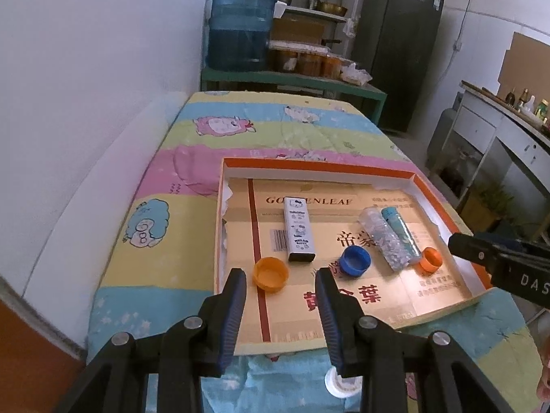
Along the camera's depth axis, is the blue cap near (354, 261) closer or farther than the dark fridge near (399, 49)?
closer
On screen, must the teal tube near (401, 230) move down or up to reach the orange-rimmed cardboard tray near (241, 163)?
up
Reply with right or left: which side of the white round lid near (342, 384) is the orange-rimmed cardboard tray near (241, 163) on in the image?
left
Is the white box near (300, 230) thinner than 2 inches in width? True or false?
true
